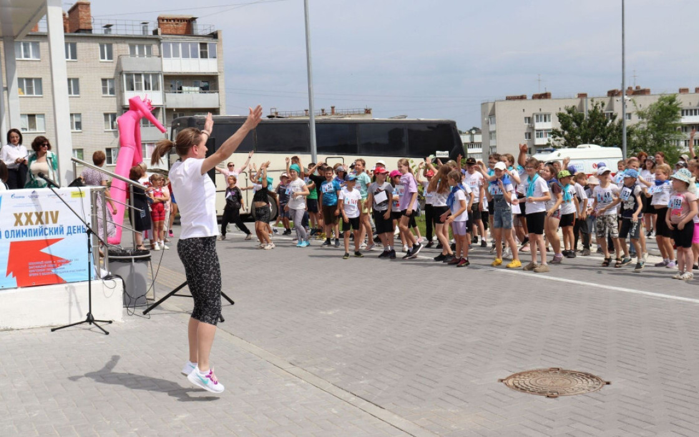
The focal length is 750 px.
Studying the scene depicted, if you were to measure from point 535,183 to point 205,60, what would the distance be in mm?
62477

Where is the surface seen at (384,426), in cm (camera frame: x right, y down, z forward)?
(23, 139, 504)

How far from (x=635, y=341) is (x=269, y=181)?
13.9m

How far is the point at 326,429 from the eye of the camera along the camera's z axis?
4.93m

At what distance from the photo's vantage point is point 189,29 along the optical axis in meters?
72.8

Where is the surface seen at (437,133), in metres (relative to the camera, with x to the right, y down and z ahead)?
(3.55, -3.45, 30.52)

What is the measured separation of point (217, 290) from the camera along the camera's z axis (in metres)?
5.70

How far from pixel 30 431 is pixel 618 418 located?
3906mm

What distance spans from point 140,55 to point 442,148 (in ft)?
152

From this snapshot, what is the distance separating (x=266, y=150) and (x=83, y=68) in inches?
1758

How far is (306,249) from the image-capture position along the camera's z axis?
659 inches

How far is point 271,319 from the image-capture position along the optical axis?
8.84 meters

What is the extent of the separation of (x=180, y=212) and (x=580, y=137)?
65.0 m

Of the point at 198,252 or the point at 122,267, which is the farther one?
the point at 122,267

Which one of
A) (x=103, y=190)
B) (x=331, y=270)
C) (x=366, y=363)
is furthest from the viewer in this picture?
(x=331, y=270)

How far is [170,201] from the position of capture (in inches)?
709

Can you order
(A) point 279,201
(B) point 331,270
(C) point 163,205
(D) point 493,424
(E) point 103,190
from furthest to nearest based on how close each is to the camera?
1. (A) point 279,201
2. (C) point 163,205
3. (B) point 331,270
4. (E) point 103,190
5. (D) point 493,424

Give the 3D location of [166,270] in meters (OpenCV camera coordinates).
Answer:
(-3.24, 0.92, 13.38)

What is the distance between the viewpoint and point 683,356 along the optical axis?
671 centimetres

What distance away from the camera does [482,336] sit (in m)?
7.67

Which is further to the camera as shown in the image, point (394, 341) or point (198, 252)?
point (394, 341)

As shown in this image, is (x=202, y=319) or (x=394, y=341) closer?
(x=202, y=319)

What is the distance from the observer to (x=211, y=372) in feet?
18.6
